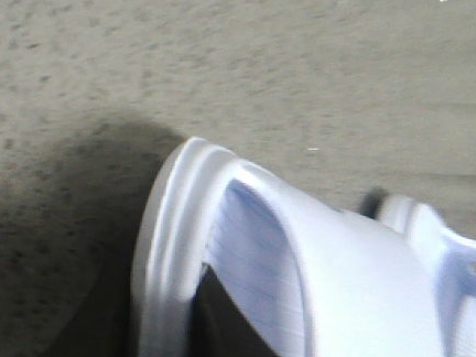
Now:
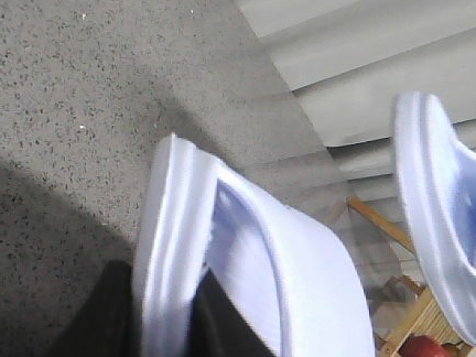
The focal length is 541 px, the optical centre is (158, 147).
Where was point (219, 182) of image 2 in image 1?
moved
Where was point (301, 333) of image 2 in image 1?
moved
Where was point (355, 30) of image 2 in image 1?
out of view
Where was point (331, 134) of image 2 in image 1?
out of view
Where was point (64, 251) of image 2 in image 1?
hidden
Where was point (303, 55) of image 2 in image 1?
out of view
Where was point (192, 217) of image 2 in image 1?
moved
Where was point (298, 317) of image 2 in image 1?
moved
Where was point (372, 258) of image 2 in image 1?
out of view
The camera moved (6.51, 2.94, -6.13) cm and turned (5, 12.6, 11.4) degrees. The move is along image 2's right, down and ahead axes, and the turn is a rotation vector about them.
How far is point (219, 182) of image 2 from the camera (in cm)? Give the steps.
In image 1: it moved, so can't triangulate
Depth ≈ 11.9 cm
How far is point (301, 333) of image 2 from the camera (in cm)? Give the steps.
In image 1: it moved, so can't triangulate
Depth ≈ 11.4 cm
